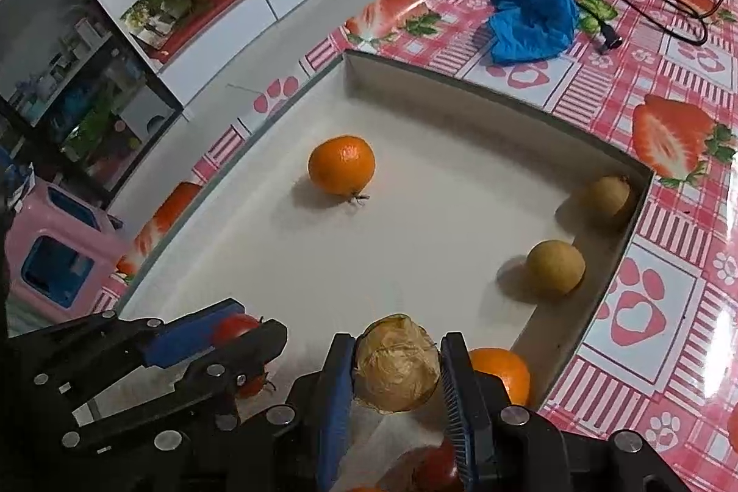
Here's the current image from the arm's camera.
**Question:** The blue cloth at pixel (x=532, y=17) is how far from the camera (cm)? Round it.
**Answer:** 25

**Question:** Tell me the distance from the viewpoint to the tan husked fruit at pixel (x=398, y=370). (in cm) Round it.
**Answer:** 10

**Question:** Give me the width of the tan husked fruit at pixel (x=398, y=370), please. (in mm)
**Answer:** 24

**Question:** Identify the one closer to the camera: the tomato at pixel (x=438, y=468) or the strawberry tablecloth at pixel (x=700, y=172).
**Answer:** tomato

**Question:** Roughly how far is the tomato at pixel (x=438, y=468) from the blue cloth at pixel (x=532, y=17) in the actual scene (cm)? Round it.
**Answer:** 31

